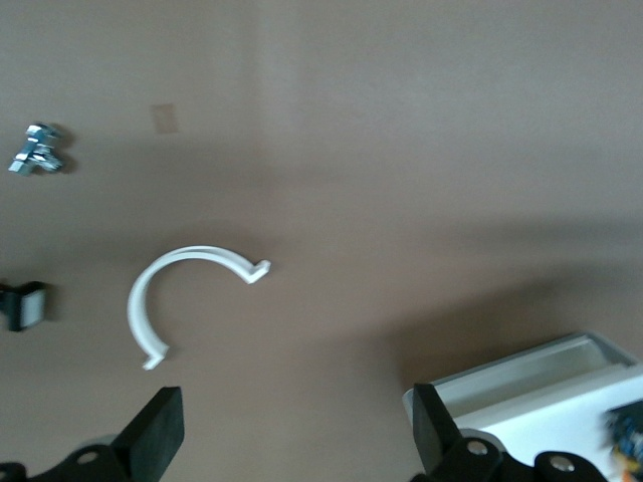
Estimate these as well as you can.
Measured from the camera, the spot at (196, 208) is 44.0 cm away.
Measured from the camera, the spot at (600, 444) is 45.0 cm away.
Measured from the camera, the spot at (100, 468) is 9.9 cm away.
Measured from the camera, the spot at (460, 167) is 45.5 cm away.
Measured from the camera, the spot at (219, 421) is 53.6 cm away.
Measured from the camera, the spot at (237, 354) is 50.5 cm away.
